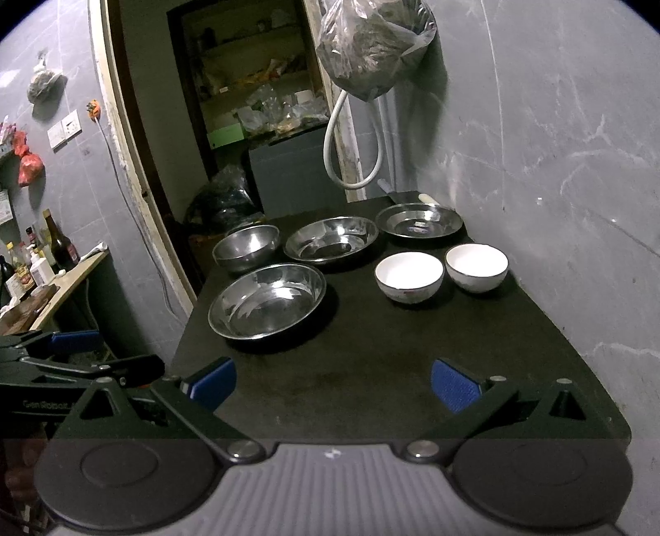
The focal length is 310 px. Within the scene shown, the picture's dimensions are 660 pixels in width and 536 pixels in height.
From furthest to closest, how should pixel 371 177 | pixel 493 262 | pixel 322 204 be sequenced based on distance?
pixel 322 204 > pixel 371 177 > pixel 493 262

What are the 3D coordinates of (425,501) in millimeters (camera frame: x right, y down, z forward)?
(15, 35, 40)

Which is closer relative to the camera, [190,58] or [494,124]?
[494,124]

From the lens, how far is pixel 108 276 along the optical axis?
1.01 m

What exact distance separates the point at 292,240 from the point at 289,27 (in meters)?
1.99

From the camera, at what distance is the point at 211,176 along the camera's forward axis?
2.04 m

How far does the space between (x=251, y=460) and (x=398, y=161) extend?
2.922 feet

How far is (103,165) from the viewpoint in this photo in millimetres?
791

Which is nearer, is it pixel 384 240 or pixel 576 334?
pixel 576 334

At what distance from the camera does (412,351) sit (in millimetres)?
322

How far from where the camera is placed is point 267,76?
5.694 feet

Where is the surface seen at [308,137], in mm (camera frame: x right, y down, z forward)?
(-122, -652, 1229)

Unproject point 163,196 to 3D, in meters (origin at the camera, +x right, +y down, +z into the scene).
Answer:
(-0.679, -0.353, 1.031)

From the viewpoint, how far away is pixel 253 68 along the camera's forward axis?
1699 millimetres

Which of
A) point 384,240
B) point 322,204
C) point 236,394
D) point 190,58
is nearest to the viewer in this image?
point 236,394

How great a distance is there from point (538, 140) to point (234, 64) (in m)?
2.21

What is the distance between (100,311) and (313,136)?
1239 mm

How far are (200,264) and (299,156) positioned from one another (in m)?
1.15

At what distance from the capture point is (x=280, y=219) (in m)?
0.74

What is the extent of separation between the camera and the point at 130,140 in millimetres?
804

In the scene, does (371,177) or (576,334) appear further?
(371,177)

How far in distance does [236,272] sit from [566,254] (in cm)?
49.1

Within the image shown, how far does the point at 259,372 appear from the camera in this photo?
1.102 feet
